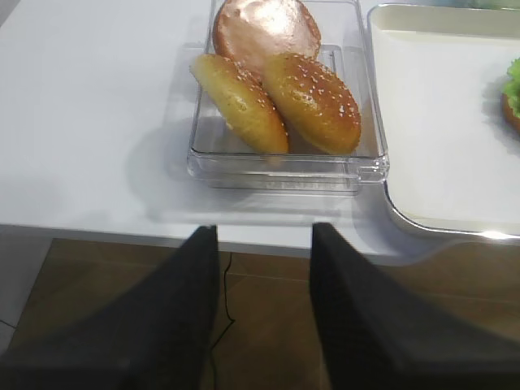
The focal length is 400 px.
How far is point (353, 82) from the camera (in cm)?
38.6
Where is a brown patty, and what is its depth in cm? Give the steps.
Position in the image: (253, 30)
Edges: (213, 40), (320, 40)
Size in the image = 320 - 213 = 107 px
Real size ≈ 10.2 cm
Distance from the camera = focal length × real size / size in the image = 400 × 10.2 / 107 = 38.1 cm
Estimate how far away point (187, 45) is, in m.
0.439
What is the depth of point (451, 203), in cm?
32.8
